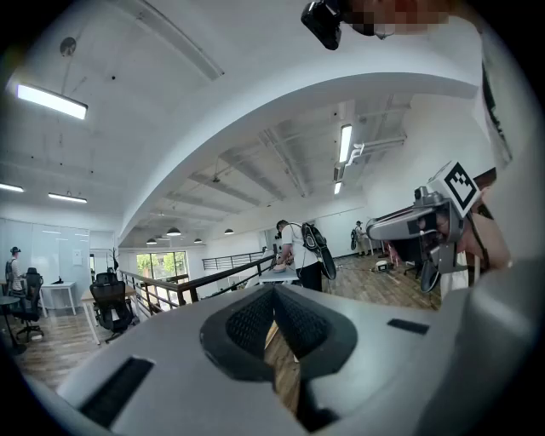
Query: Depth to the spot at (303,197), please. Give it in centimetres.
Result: It's about 572.5 centimetres away.
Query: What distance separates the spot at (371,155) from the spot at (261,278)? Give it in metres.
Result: Looks like 4.154 metres.
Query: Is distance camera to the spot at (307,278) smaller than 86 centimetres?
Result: no
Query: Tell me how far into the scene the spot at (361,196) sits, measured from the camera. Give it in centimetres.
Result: That's 503.8 centimetres.
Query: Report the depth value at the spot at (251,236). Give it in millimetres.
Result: I'd estimate 6326 millimetres.
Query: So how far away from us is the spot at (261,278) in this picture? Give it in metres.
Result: I'd say 2.078 metres.
